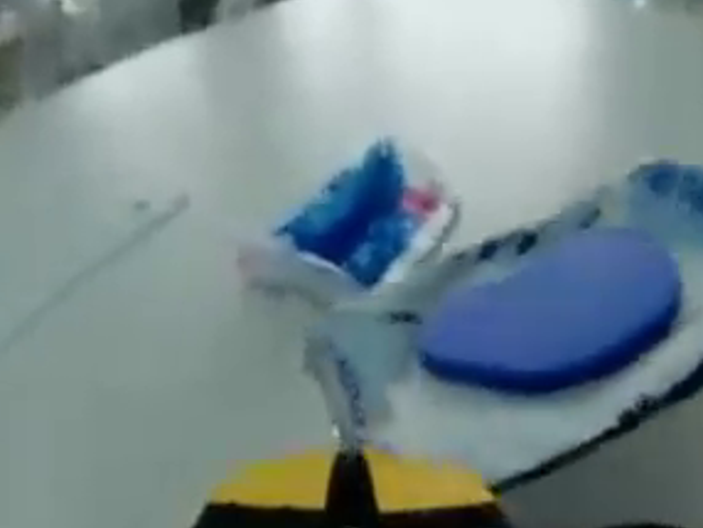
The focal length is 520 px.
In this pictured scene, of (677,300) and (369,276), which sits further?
(369,276)

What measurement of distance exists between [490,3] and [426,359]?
1.164 m

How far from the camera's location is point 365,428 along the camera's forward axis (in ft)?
0.444

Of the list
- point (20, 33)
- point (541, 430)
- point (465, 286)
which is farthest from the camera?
point (20, 33)

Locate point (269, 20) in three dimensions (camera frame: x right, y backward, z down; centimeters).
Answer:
(-19.2, -110.9, -56.3)

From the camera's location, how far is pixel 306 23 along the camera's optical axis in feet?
3.364

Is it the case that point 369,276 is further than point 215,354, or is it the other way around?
point 369,276

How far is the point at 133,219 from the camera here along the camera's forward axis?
41.2 centimetres

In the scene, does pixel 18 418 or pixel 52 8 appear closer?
pixel 18 418

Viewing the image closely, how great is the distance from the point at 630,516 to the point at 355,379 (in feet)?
0.446

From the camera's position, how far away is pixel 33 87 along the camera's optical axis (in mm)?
1984

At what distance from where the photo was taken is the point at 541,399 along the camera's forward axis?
0.461 feet

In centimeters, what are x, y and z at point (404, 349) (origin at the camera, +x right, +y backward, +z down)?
(1.7, -16.7, 2.8)

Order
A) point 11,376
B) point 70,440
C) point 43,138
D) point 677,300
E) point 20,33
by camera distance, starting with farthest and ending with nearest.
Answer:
point 20,33
point 43,138
point 11,376
point 70,440
point 677,300

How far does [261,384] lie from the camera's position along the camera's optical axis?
0.857 ft

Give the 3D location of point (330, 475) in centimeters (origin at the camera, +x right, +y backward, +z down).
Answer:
(-0.4, -10.2, 4.4)

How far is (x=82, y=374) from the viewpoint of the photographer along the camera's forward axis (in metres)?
0.273

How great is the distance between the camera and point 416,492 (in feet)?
0.307

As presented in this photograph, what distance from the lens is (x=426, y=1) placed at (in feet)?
3.767

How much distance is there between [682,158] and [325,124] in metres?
0.361

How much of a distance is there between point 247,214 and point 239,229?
0.070 feet

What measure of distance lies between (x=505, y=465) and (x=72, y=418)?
22.9 cm

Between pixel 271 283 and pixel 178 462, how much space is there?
0.134 metres
